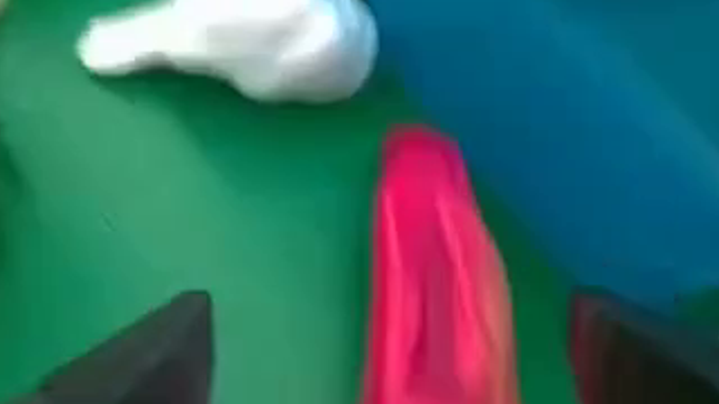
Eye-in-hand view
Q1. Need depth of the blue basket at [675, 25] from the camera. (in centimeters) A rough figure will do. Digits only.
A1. 24

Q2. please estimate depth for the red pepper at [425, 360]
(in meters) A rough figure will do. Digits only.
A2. 0.13

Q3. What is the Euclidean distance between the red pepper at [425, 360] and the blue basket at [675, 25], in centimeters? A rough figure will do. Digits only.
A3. 16

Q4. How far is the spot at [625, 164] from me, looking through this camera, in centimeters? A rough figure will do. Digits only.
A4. 14

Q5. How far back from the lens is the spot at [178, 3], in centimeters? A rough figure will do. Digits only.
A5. 17

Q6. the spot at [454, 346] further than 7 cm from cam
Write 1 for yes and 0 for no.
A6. 1

